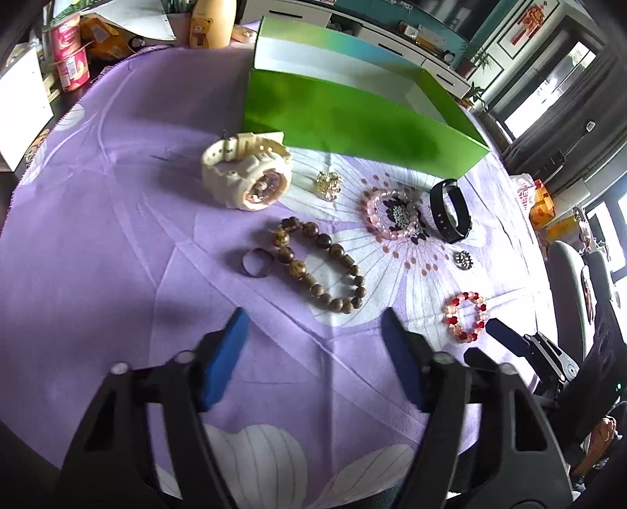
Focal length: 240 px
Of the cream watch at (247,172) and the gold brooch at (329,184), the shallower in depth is the cream watch.
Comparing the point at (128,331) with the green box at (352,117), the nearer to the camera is the point at (128,331).
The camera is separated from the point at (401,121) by 18.0 cm.
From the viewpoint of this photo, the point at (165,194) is 14.6 cm away.
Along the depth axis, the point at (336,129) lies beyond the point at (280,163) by 4.4 cm.
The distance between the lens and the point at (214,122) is 18.6 cm.
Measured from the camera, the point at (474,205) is 27.6 cm away.
